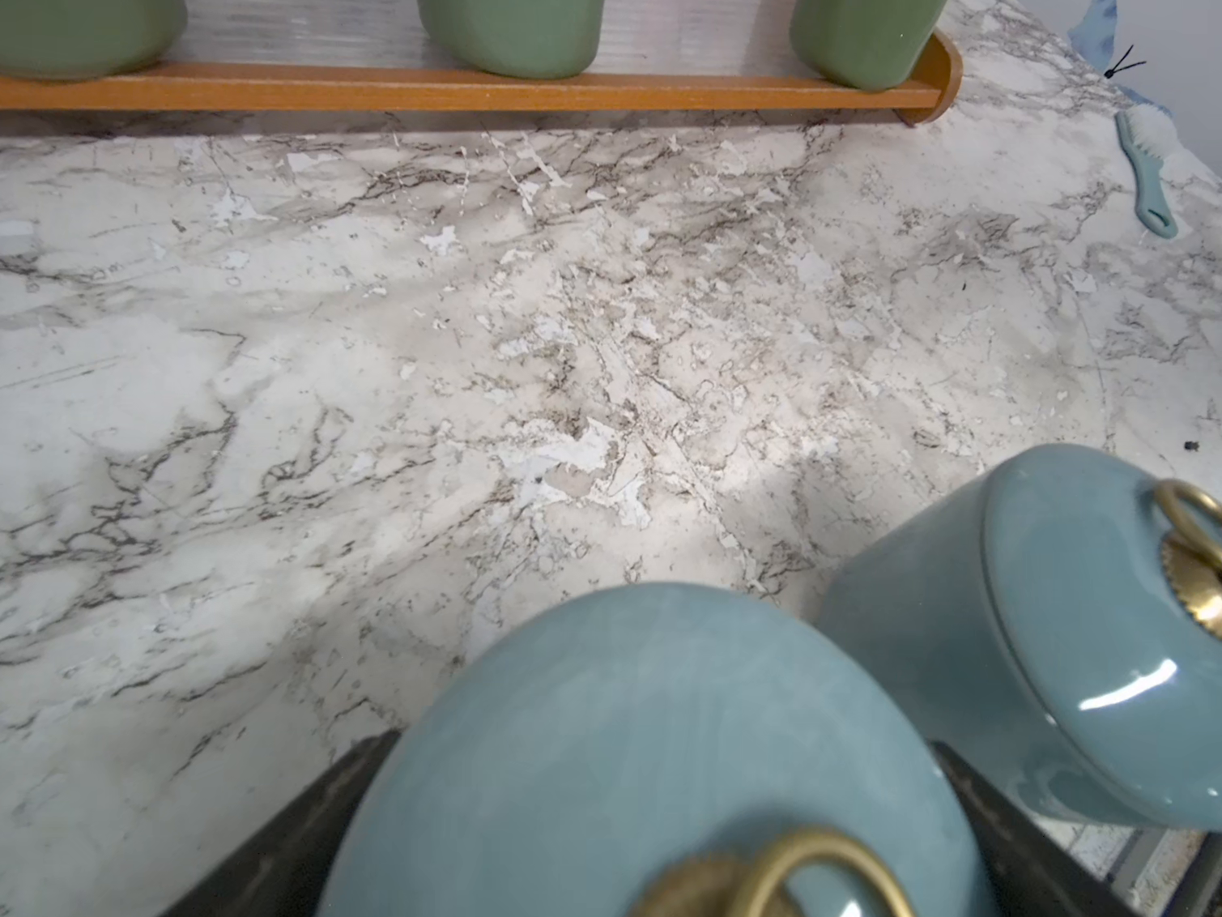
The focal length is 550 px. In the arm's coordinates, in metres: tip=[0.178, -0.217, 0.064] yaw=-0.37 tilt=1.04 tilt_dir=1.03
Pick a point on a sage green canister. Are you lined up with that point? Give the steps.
Sage green canister: at (867, 6)
Going straight down, the gripper lands at: (646, 760)
Offset right in the image ~ 0.104 m
Offset up in the image ~ 0.301 m
Image right, in the arm's axes = (cos(yaw), sin(yaw)) = (cos(-0.37), sin(-0.37)) = (0.932, -0.362)
Image up, in the arm's axes = (-sin(yaw), cos(yaw)) = (0.362, 0.932)
Move = offset right * image right + offset up * image up = 0.104 * (0.932, -0.362) + 0.301 * (0.362, 0.932) = (0.206, 0.243) m
Target = tip + move = (0.178, -0.217) + (0.206, 0.243) = (0.384, 0.026) m
Distance to move = sqrt(0.206**2 + 0.243**2) = 0.319 m
Lined up (within 0.02 m)? 0.319 >= 0.02, so no
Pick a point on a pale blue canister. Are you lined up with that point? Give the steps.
Pale blue canister: at (1062, 620)
Going straight down, the gripper lands at: (646, 760)
Offset right in the image ~ 0.074 m
Offset up in the image ~ 0.021 m
Image right, in the arm's axes = (cos(yaw), sin(yaw)) = (cos(-0.37), sin(-0.37)) = (0.932, -0.362)
Image up, in the arm's axes = (-sin(yaw), cos(yaw)) = (0.362, 0.932)
Move = offset right * image right + offset up * image up = 0.074 * (0.932, -0.362) + 0.021 * (0.362, 0.932) = (0.077, -0.007) m
Target = tip + move = (0.178, -0.217) + (0.077, -0.007) = (0.255, -0.224) m
Distance to move = sqrt(0.077**2 + (-0.007)**2) = 0.077 m
Lined up (within 0.02 m)? 0.077 >= 0.02, so no
